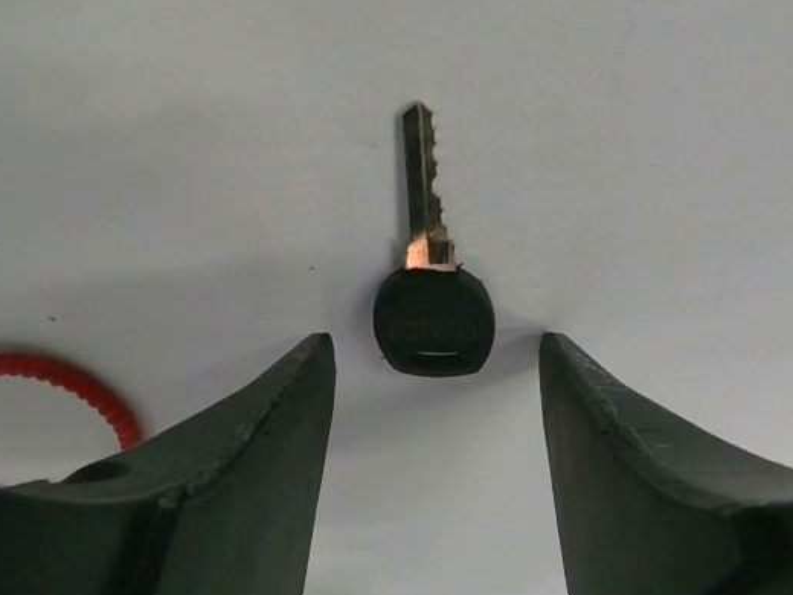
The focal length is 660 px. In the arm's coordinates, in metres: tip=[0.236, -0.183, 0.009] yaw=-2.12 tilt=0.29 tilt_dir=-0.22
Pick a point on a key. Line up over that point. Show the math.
Key: pixel (435, 318)
Going straight down, the gripper lands at: (436, 343)
Error right in the picture ≈ 0.001 m
Error up in the picture ≈ 0.009 m
Picture right, in the arm's axes = (cos(yaw), sin(yaw)) = (cos(-2.12), sin(-2.12)) = (-0.522, -0.853)
Picture up, in the arm's axes = (-sin(yaw), cos(yaw)) = (0.853, -0.522)
Move = error right × picture right + error up × picture up = 0.001 × (-0.522, -0.853) + 0.009 × (0.853, -0.522) = (0.007, -0.006) m
New position = tip + move = (0.236, -0.183) + (0.007, -0.006) = (0.243, -0.189) m
Length of the move = √(0.007² + (-0.006)²) = 0.009 m
Lined up before the move (within 0.02 m)? 0.009 < 0.02, so yes
